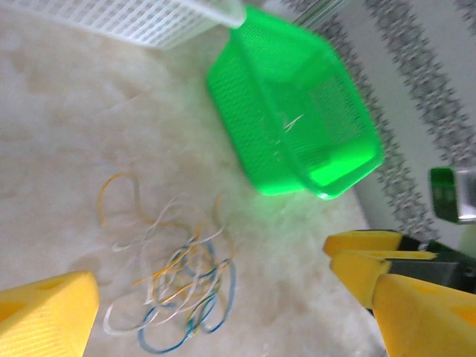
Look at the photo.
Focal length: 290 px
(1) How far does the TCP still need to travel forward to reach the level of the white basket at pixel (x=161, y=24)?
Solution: I'd say 0.272 m.
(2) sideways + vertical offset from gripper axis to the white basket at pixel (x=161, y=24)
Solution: You'd move 0.077 m to the left and 0.086 m up.
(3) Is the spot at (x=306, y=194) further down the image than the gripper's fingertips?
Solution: No.
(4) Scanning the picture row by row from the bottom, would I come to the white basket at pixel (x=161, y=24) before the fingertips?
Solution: No.
